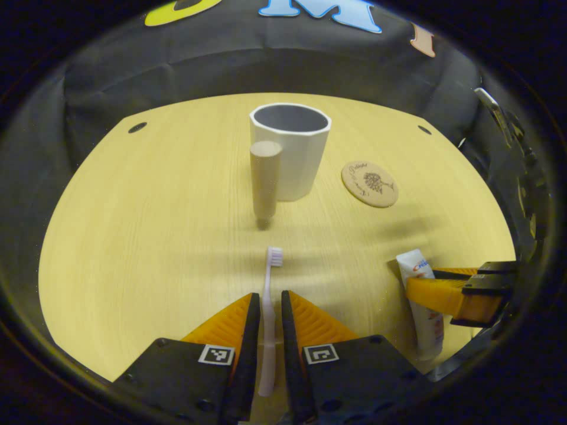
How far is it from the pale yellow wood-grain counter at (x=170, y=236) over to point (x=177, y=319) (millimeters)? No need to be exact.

110 mm

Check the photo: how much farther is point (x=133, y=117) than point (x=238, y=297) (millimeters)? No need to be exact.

226 mm

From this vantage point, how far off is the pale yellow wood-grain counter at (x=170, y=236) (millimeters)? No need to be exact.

190 mm

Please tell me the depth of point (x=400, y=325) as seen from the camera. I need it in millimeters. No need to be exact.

145 mm

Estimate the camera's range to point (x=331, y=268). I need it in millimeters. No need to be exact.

186 mm

